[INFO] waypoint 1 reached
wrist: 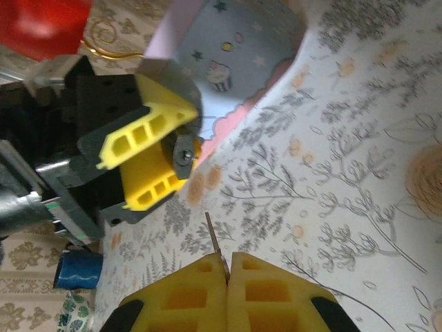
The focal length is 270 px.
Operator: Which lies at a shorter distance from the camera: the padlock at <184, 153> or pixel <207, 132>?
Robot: the padlock at <184, 153>
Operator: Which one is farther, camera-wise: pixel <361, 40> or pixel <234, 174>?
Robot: pixel <234, 174>
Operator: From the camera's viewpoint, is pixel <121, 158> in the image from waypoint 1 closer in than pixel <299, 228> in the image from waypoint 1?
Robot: yep
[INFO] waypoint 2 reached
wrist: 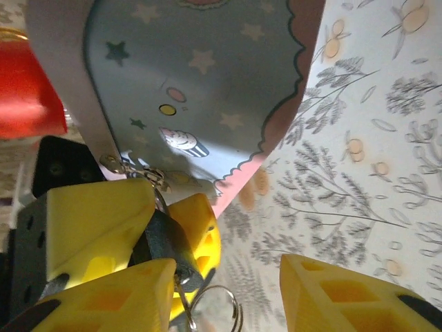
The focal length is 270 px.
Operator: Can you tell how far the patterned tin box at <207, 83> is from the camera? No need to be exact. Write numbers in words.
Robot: seven centimetres
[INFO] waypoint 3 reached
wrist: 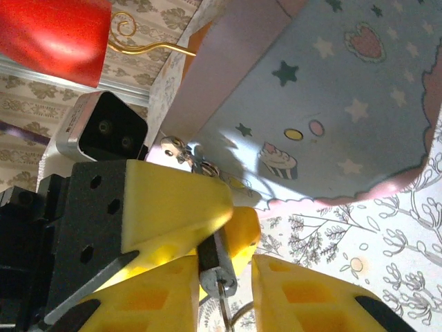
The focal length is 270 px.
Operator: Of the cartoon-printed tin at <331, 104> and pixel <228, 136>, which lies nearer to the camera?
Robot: the cartoon-printed tin at <331, 104>
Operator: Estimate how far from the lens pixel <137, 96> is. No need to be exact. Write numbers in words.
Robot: eighty-nine centimetres
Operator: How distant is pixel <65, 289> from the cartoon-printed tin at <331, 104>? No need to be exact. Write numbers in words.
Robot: ten centimetres
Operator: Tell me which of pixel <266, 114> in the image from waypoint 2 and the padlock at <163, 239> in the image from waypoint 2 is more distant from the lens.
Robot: the padlock at <163, 239> in the image from waypoint 2
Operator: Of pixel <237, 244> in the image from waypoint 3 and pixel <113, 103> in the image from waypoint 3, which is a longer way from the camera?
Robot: pixel <113, 103> in the image from waypoint 3
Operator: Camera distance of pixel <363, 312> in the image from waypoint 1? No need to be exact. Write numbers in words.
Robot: fifteen centimetres
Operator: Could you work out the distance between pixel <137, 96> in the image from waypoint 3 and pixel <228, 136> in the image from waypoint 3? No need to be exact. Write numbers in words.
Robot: eighty-seven centimetres
